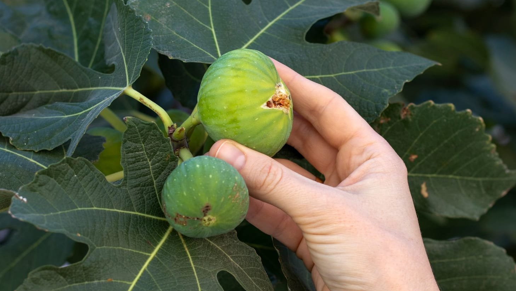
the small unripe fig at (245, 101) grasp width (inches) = 1.8
